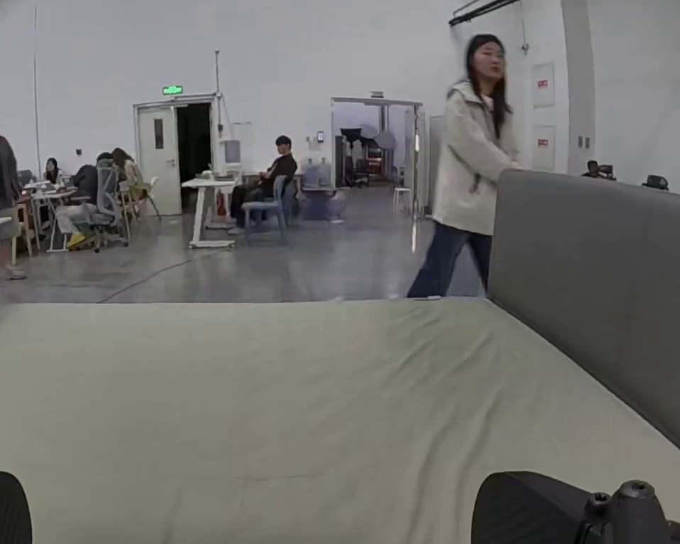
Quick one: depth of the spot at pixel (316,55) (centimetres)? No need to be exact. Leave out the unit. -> 660
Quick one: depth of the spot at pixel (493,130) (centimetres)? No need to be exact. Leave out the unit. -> 179
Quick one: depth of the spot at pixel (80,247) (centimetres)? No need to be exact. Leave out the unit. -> 426
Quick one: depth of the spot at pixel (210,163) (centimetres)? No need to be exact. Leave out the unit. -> 683
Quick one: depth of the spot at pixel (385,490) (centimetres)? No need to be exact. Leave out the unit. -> 63
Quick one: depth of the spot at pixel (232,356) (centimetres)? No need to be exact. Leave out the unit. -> 106
